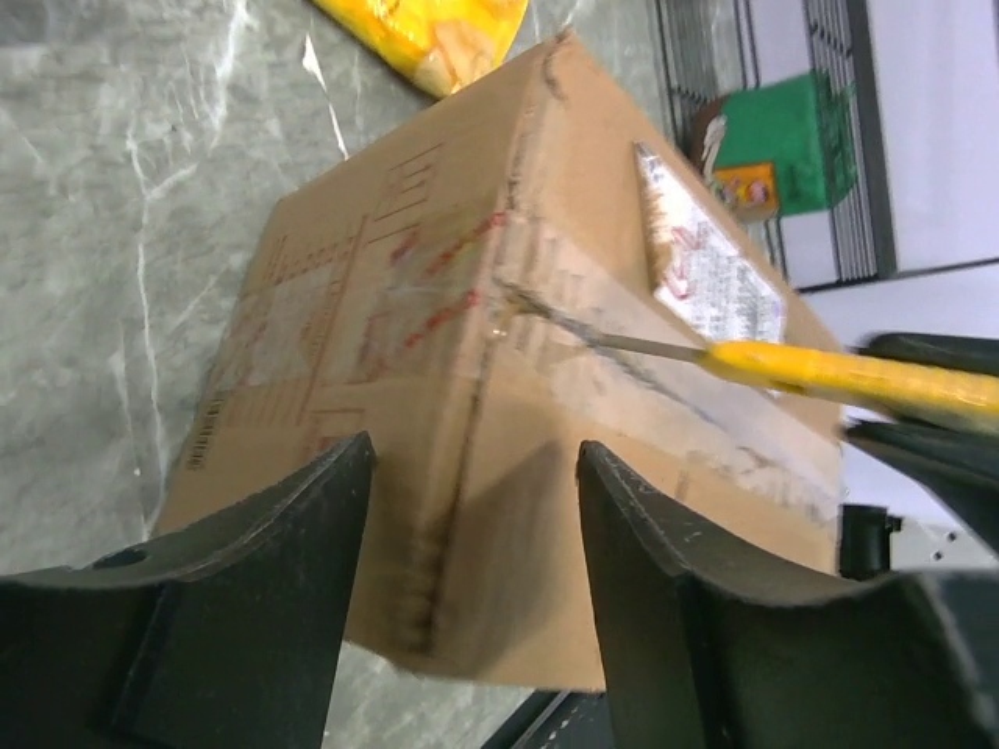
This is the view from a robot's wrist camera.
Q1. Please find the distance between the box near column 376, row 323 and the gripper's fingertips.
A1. 5.5 cm

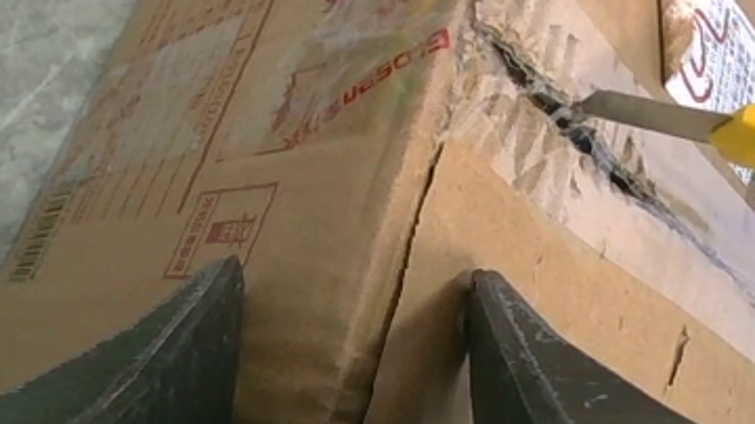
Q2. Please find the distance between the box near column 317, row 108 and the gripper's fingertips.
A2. 4.1 cm

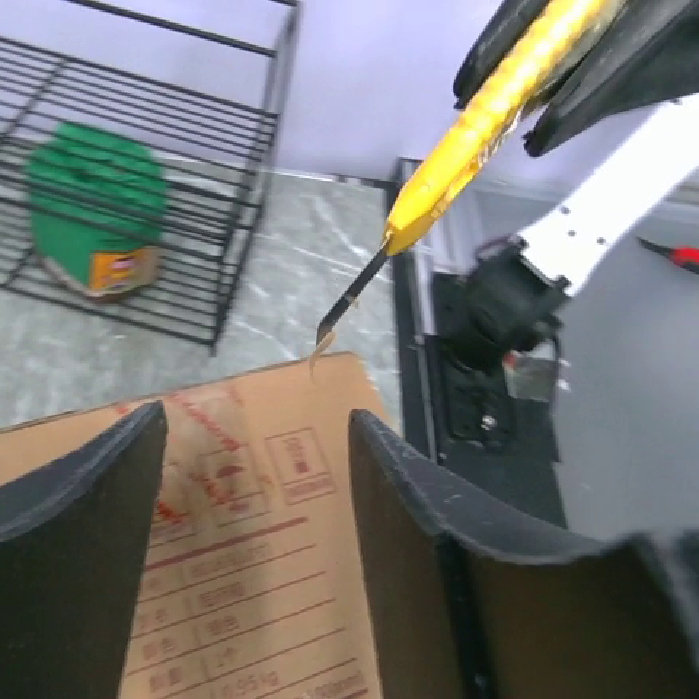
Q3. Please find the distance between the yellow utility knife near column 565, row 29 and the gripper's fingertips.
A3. 10.7 cm

